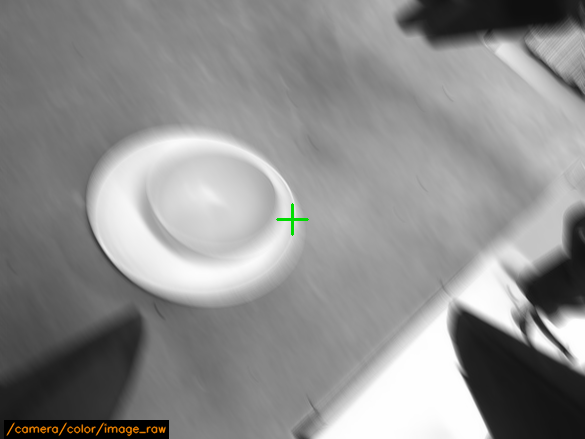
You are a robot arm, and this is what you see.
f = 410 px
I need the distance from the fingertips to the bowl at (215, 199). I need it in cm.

33.8 cm

